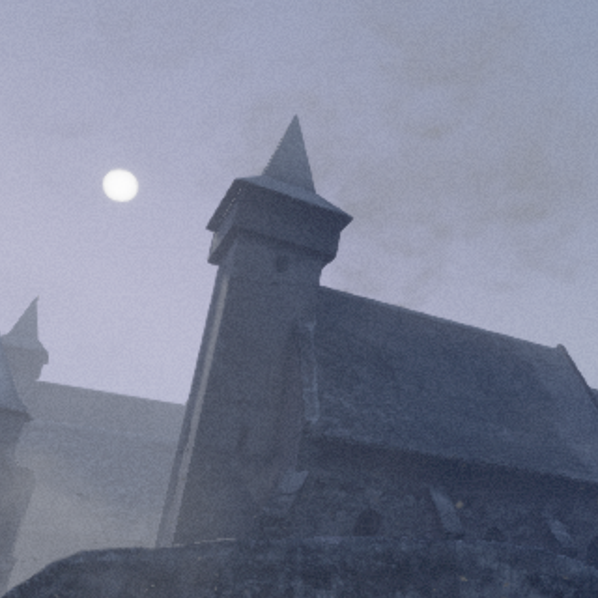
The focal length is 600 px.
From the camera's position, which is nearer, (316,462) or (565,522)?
(316,462)

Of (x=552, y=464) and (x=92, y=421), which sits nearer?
(x=552, y=464)

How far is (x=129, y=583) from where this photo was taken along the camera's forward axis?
11394 millimetres

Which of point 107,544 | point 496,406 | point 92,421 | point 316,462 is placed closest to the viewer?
point 316,462

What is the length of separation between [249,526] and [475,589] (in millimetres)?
7553

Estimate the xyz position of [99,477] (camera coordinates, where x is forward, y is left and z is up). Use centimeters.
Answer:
(3901, 1158, -1094)

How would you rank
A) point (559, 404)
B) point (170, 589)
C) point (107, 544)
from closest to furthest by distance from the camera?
1. point (170, 589)
2. point (559, 404)
3. point (107, 544)

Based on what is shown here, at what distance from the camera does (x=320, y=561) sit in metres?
12.2

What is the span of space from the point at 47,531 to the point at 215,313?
67.6ft

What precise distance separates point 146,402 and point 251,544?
46014 mm

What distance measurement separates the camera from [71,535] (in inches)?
1370

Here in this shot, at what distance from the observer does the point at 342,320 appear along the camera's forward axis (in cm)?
2186

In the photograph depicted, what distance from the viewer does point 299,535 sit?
52.6ft

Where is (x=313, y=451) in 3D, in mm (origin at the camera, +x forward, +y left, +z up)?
(16917, -539, -4306)

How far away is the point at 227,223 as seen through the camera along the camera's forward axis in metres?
21.9

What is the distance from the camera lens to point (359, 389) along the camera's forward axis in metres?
19.0

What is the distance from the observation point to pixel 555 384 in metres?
23.6

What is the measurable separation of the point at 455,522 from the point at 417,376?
5.50 meters

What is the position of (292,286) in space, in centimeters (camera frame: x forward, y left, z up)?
(2092, 3, 36)

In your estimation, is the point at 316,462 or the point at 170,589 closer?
the point at 170,589

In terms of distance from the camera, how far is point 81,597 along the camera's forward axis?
11.2 m

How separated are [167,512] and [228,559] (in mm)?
8498

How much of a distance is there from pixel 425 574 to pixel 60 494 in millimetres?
29646
